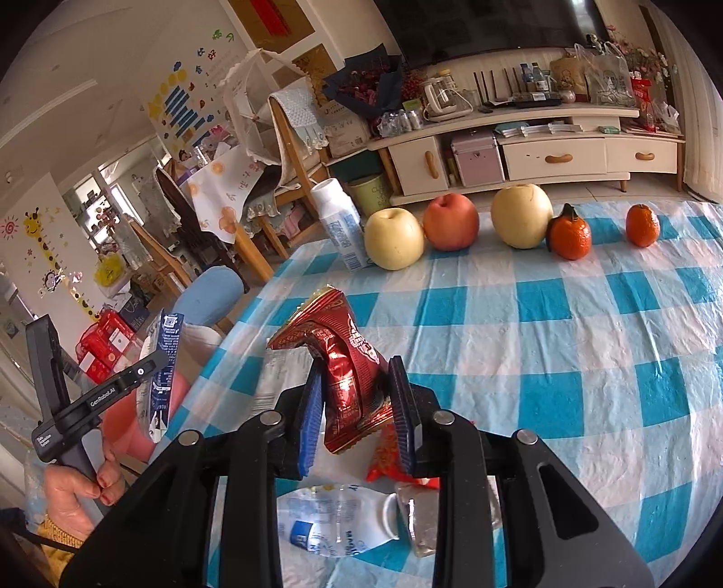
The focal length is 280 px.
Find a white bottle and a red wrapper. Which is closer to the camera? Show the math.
White bottle: pixel (340, 219), depth: about 35.5 cm
Red wrapper: pixel (322, 325), depth: about 12.2 cm
Compare the depths: 12.2 < 35.5
Answer: red wrapper
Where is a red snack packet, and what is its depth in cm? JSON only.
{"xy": [385, 462], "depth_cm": 16.9}
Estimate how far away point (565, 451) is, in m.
0.129
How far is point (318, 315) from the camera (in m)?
0.128
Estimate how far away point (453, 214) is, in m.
0.309
